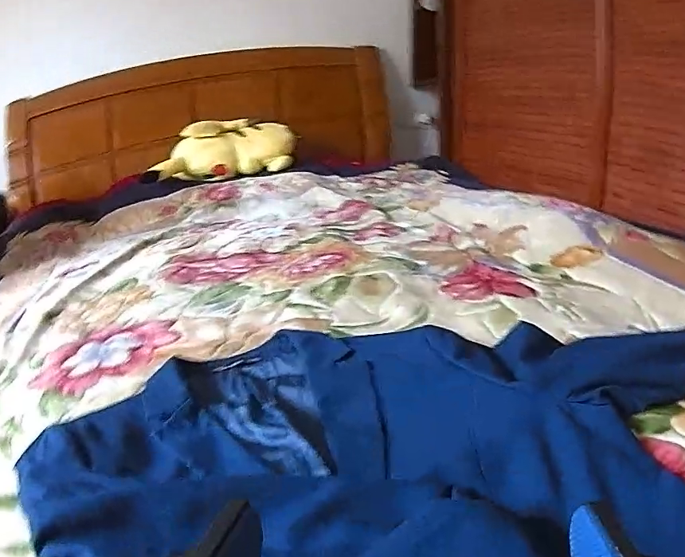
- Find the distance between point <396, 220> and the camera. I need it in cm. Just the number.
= 104.4
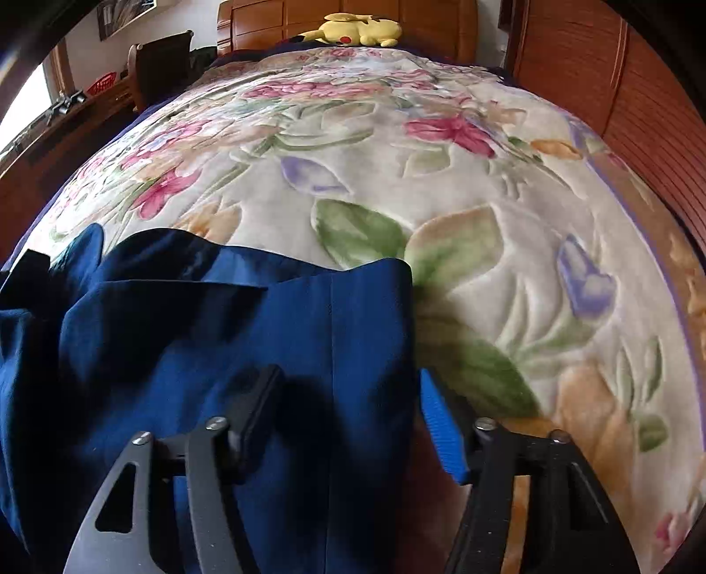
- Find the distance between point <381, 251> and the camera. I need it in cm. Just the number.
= 15.1
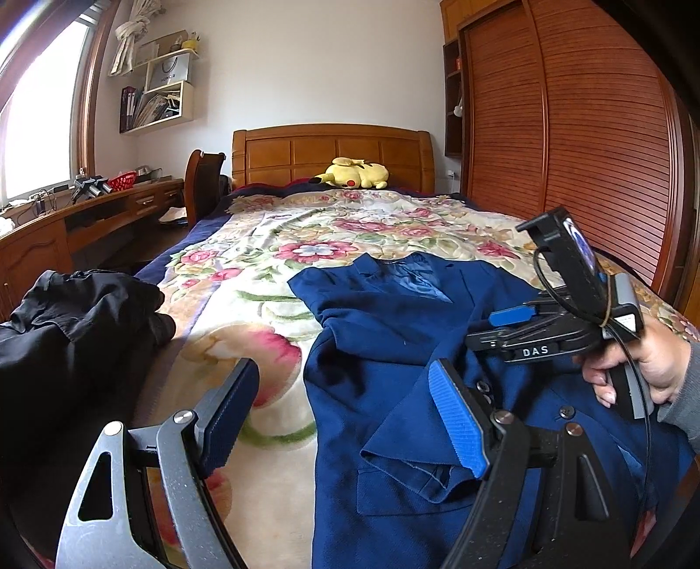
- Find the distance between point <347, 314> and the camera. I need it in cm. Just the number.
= 32.1
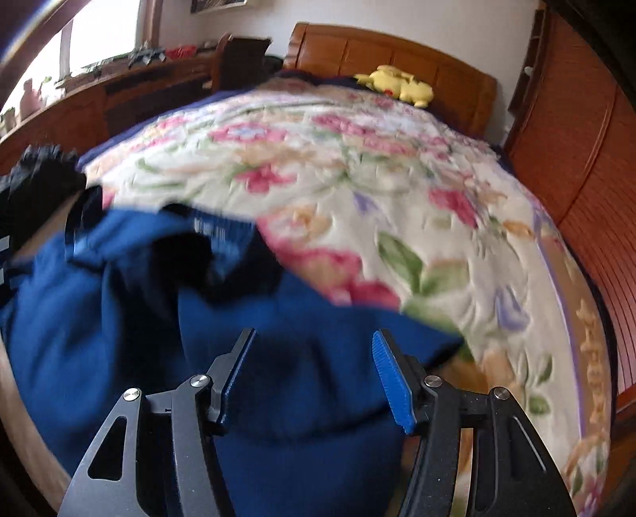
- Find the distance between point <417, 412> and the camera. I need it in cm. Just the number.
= 6.4
